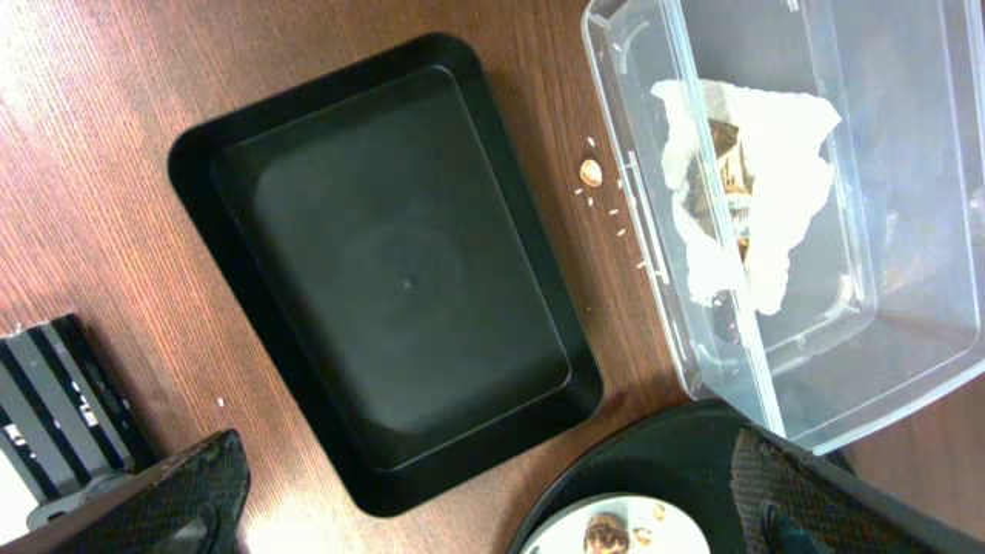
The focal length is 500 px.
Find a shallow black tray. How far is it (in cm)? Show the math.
Pixel: (350, 185)
Edges: (309, 82), (468, 477)
Size in pixels = √((468 − 309)² + (477 − 82)²) = 426 px
Actual size ≈ 28.3 cm
Distance = focal length × actual size ÷ size in pixels = 500 × 28.3 ÷ 426 = 33.2 cm
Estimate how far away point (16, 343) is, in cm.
29.9
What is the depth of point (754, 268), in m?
0.379
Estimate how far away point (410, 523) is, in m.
0.383
